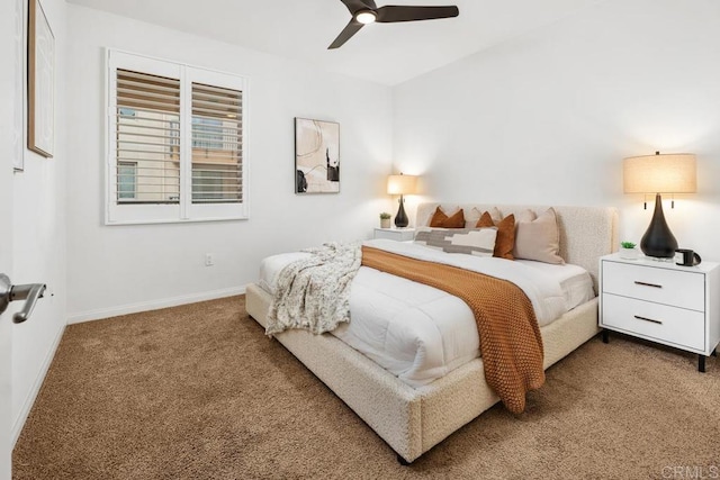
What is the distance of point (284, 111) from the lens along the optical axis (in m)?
4.14

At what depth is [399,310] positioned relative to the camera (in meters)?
1.74

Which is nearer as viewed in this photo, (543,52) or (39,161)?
(39,161)

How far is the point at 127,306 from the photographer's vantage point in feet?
11.1

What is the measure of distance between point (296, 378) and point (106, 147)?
8.53ft

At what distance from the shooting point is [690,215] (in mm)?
2604

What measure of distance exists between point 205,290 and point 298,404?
2.25 meters

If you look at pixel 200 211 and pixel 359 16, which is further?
pixel 200 211

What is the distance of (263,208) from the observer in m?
4.08

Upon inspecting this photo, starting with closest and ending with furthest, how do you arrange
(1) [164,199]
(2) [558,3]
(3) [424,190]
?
1. (2) [558,3]
2. (1) [164,199]
3. (3) [424,190]

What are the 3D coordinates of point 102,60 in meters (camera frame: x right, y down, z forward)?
(-2.17, -1.52, 3.13)

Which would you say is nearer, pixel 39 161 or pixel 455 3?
pixel 39 161

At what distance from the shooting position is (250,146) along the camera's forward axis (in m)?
3.92

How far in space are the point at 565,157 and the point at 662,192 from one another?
926 mm

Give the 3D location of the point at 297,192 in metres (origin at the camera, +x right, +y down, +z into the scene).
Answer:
(-0.72, -0.55, 4.29)

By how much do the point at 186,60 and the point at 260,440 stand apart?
134 inches

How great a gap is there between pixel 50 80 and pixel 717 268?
443 centimetres

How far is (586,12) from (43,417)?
450cm

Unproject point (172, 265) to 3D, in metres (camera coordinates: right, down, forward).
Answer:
(-1.81, 0.25, 3.59)

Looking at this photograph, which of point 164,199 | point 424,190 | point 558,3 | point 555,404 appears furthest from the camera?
point 424,190

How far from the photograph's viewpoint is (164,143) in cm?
343

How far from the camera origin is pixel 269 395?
6.70ft

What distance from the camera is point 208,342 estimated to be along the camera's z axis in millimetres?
2752
